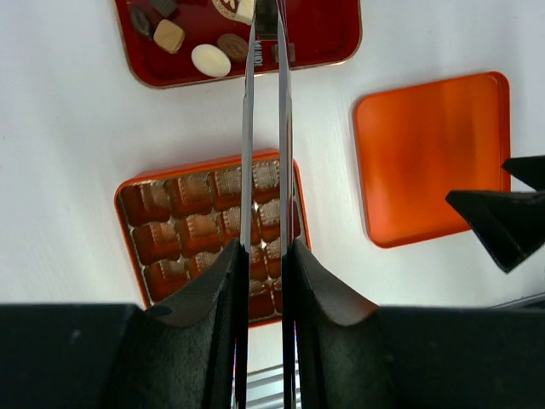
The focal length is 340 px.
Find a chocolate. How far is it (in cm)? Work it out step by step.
Pixel: (211, 60)
Opposite edges: (200, 72), (221, 51)
Span in the image = √((221 − 200)² + (72 − 51)²) = 30 px
Actual span ≈ 2.9 cm
Distance from the camera = focal length × actual span / span in the image = 340 × 2.9 / 30 = 32.9 cm
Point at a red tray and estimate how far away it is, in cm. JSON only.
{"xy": [325, 37], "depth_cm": 35.5}
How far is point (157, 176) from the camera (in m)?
0.322
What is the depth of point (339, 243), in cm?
41.6
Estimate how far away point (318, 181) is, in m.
0.394
